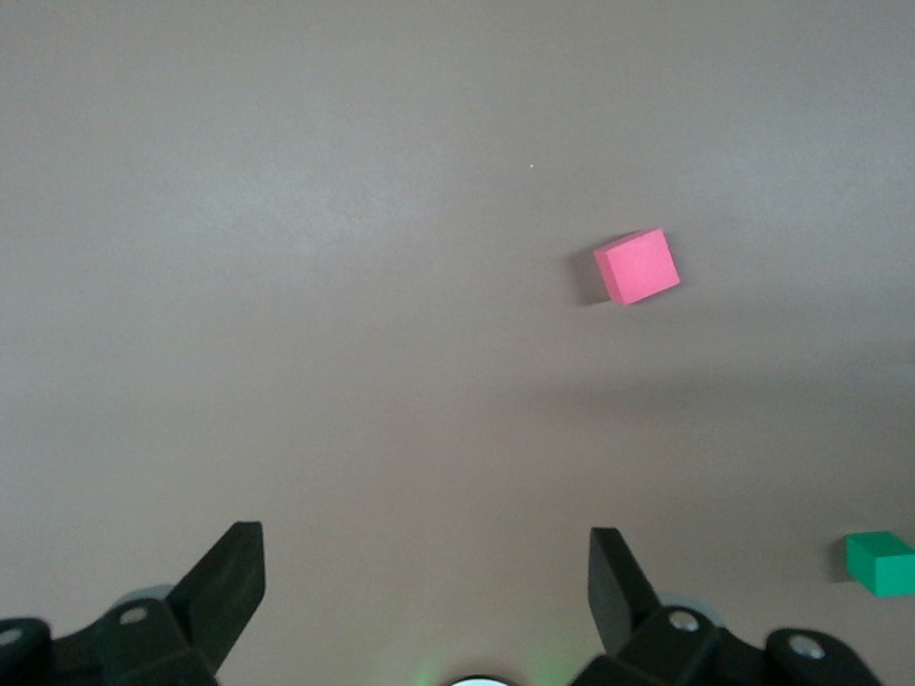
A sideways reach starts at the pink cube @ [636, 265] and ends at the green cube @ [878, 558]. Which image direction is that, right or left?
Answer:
right
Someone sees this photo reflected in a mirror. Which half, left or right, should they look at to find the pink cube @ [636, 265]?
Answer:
left
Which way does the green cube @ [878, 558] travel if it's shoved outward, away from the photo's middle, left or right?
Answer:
right
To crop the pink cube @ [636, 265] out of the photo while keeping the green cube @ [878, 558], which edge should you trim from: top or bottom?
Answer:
top
